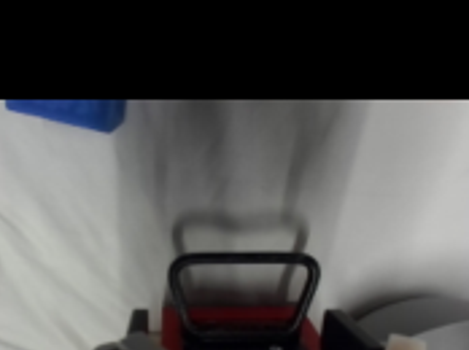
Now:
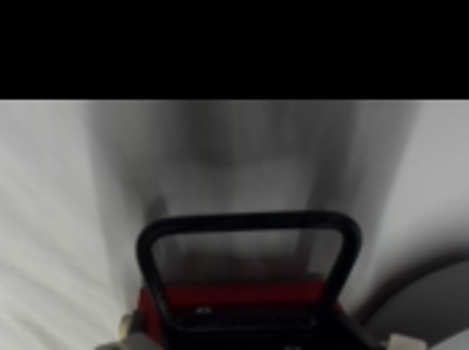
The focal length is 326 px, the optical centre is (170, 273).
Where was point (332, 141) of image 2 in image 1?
[304, 213]
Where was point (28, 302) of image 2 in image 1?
[73, 315]
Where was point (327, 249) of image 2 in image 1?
[302, 285]
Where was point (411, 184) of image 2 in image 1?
[357, 244]
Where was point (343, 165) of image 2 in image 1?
[311, 228]
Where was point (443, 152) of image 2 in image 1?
[376, 224]
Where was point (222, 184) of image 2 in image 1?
[229, 235]
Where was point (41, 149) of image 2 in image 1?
[109, 204]
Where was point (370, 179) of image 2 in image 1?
[329, 238]
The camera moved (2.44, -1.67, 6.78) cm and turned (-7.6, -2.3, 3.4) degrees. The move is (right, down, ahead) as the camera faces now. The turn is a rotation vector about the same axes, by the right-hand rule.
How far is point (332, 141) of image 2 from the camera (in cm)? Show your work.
Match in image 1: (304, 213)
Lens distortion: small
With the camera's turn undone = (304, 213) rotated by (7.6, 2.3, -3.4) degrees = (319, 157)
Shift in y = 157 - 141 = 16 px
Pixels from centre = 157 - 273 = -116 px
Depth = (focal length * move down - pixels from centre * move ahead) / shift = (326 * (-1.67) - (-116) * 6.78) / 16 = (-544.42 - (-786.48)) / 16 = 242.06 / 16 = 15.1 cm
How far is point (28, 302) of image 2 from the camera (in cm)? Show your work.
Match in image 1: (73, 315)
Lens distortion: small
With the camera's turn undone = (73, 315) rotated by (7.6, 2.3, -3.4) degrees = (89, 276)
Shift in x = 89 - 28 = 61 px
Pixels from centre = 89 - 170 = -81 px
Depth = (focal length * move right - pixels from centre * move ahead) / shift = (326 * 2.44 - (-81) * 6.78) / 61 = (795.44 - (-549.18)) / 61 = 1344.62 / 61 = 22.0 cm
